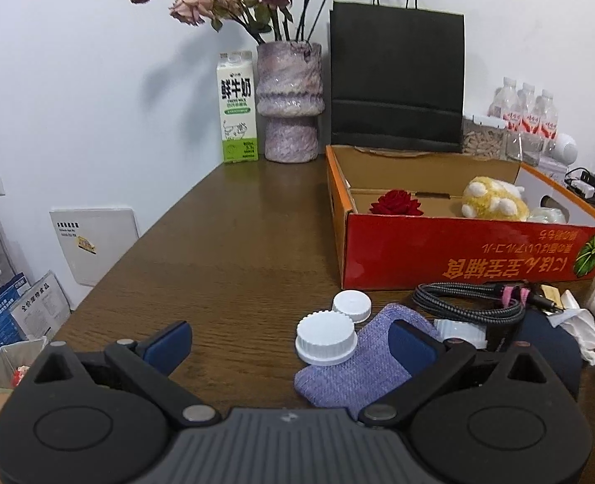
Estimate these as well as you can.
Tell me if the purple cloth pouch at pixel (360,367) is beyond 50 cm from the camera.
No.

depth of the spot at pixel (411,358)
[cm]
11.6 cm.

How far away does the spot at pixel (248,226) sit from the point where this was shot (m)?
It's about 0.371 m away.

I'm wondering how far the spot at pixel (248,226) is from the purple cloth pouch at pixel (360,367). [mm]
They're about 235 mm apart.

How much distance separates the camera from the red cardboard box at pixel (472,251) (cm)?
It's 22.9 cm away.

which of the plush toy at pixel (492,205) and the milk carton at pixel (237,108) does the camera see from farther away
The milk carton is further away.

